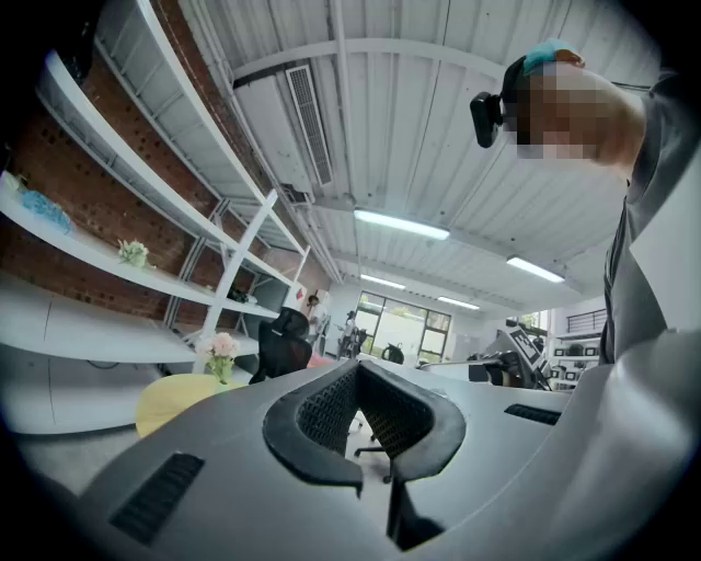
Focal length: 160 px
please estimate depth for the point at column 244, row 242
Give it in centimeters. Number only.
110.0
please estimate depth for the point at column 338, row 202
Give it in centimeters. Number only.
236.2
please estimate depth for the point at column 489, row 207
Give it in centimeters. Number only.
157.9
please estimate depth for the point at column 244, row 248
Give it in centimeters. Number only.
111.8
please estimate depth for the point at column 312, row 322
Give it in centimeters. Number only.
308.1
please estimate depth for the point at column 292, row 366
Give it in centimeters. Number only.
103.6
